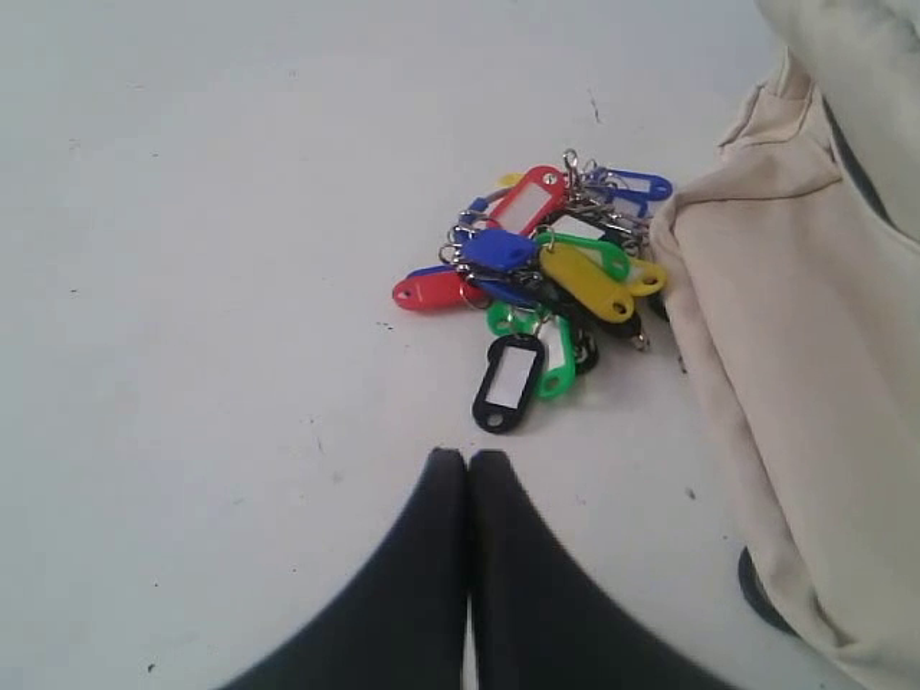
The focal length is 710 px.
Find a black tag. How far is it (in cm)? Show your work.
Pixel: (515, 355)
Edges: (485, 376), (535, 390)
Size in pixels = √((535 − 485)² + (390 − 376)²) = 52 px
Physical size ≈ 2.1 cm
Depth = focal length × physical size ÷ size in pixels = 710 × 2.1 ÷ 52 = 28.7 cm
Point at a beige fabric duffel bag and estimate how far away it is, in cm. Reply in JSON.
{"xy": [791, 247], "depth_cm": 29.7}
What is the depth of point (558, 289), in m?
0.292
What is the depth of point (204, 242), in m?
0.353
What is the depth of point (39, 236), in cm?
35.7
